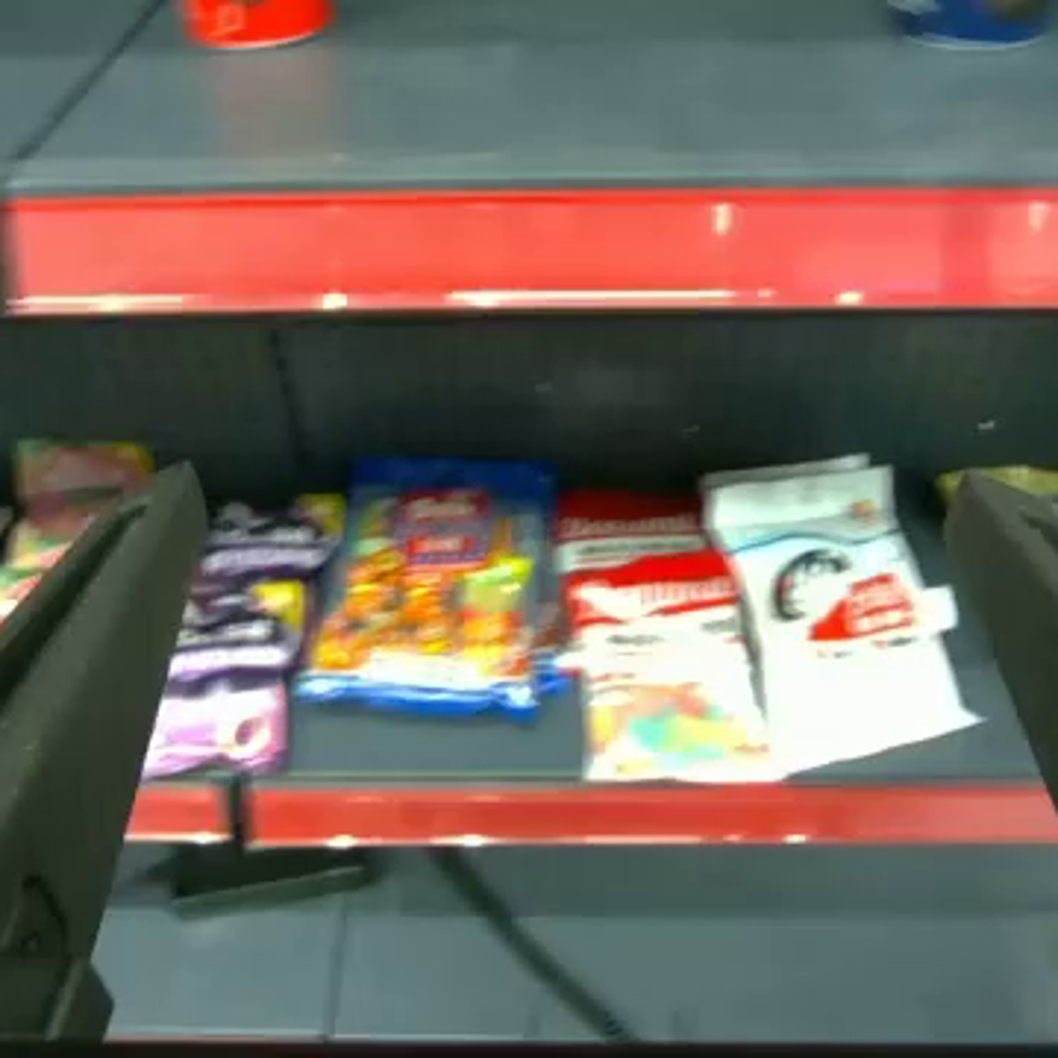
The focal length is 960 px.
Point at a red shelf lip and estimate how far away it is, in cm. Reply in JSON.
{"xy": [601, 248], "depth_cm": 33.9}
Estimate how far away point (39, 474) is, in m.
0.81
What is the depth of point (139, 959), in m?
0.94
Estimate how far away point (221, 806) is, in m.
0.63
